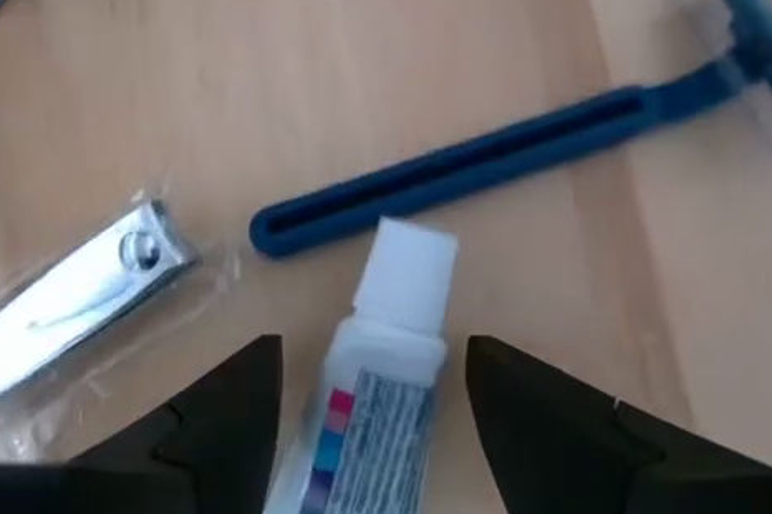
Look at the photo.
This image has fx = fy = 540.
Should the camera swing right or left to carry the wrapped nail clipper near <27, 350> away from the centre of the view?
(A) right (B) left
(A)
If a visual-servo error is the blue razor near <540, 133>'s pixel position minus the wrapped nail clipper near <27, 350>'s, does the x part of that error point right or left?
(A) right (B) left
(A)
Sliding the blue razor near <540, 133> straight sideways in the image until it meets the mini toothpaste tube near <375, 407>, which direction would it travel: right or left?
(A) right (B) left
(B)
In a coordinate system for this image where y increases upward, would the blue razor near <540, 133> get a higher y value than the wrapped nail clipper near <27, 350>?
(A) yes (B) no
(A)
